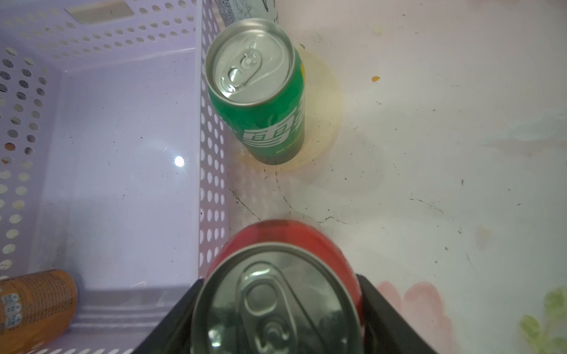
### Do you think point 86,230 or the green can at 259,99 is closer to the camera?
the green can at 259,99

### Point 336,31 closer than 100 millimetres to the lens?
no

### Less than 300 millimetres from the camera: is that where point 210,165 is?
yes

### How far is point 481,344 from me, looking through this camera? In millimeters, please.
178 millimetres

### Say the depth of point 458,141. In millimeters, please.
210 millimetres

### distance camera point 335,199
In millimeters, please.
211 millimetres

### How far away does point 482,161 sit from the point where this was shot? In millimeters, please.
205 millimetres

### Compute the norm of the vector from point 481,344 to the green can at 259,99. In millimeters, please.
259 millimetres

